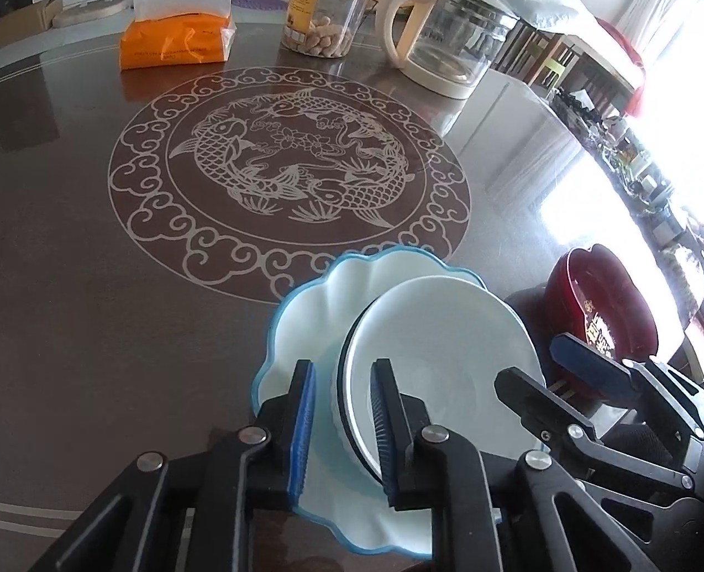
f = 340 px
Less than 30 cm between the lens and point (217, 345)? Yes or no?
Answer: yes
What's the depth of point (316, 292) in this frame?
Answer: 17.9 cm
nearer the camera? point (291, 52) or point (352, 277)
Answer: point (352, 277)
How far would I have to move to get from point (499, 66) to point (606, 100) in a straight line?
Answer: 132.7 cm
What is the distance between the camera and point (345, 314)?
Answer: 19.5 cm
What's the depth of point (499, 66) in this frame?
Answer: 183.5 cm
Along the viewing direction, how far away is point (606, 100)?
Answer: 208.7 cm
